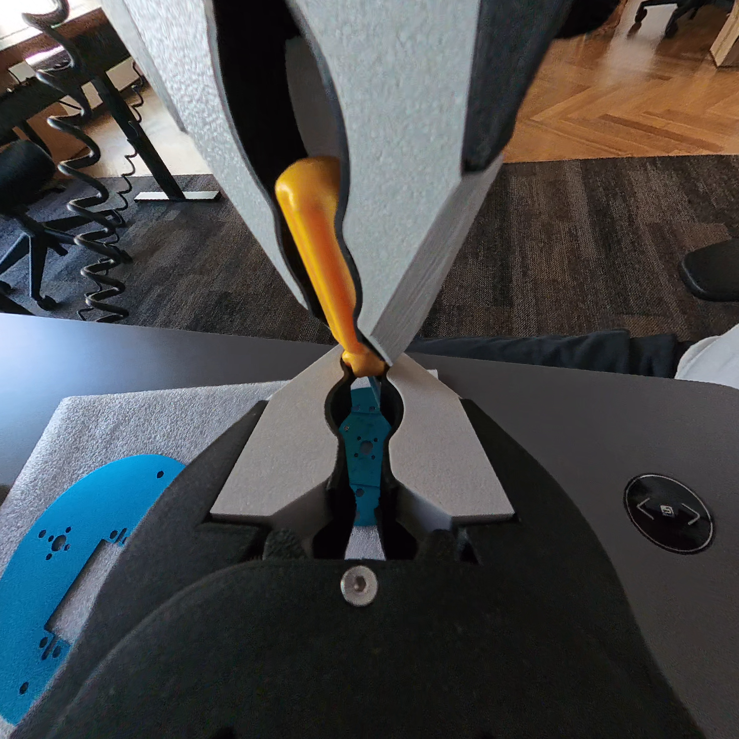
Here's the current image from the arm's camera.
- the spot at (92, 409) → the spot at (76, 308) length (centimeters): 168.7
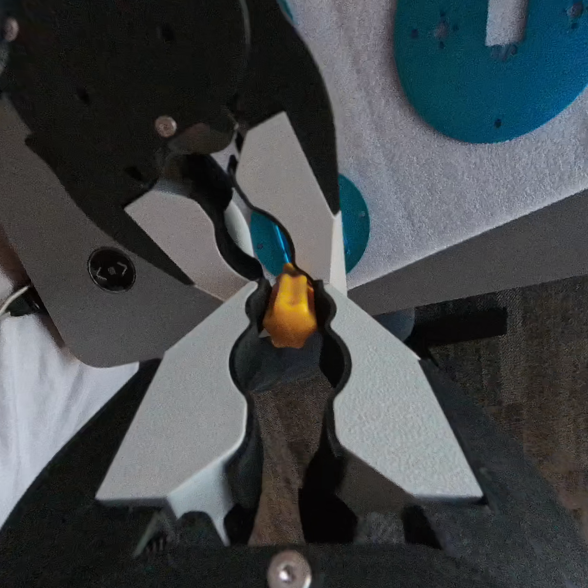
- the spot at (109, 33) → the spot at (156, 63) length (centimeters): 1.2
